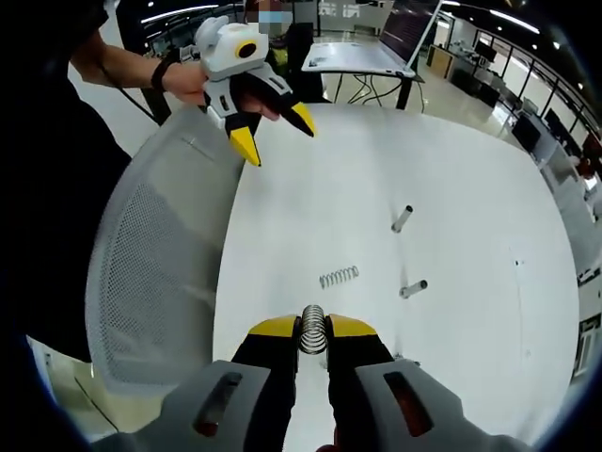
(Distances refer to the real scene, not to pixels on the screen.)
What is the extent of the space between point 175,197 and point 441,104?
3258 millimetres

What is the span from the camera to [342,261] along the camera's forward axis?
27.9 cm

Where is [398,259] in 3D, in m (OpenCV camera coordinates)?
(0.133, 0.044, 0.276)

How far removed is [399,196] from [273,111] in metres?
0.252

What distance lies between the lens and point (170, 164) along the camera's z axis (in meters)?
0.256

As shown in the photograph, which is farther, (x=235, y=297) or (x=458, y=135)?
(x=458, y=135)

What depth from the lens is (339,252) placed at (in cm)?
28.6

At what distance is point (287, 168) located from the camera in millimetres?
367

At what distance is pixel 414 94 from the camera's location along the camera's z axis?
203.7 centimetres

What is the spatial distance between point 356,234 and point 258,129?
1.151ft

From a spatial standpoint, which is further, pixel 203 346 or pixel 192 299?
pixel 192 299

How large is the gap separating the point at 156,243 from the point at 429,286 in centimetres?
42.2

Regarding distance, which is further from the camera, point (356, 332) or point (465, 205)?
point (465, 205)

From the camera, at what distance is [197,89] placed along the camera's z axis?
0.191 metres

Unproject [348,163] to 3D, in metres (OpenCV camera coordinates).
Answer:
(0.076, -0.130, 0.367)

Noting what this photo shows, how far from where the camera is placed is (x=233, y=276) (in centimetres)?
27.4

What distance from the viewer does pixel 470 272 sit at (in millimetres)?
255
